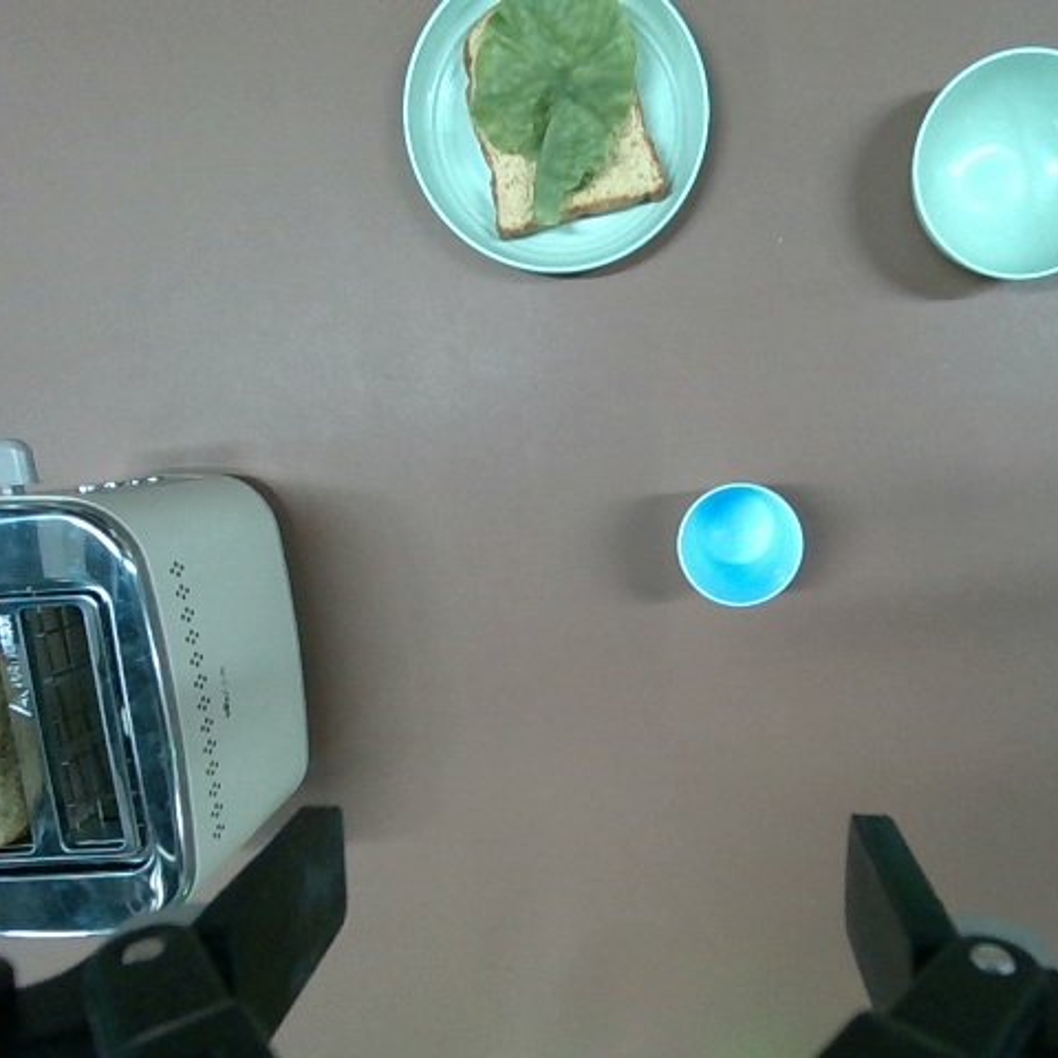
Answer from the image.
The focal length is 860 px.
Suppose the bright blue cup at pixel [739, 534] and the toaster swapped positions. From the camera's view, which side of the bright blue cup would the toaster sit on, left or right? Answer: Right
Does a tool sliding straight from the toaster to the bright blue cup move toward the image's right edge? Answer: Yes
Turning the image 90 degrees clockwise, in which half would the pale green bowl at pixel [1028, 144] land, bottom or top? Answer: Bottom
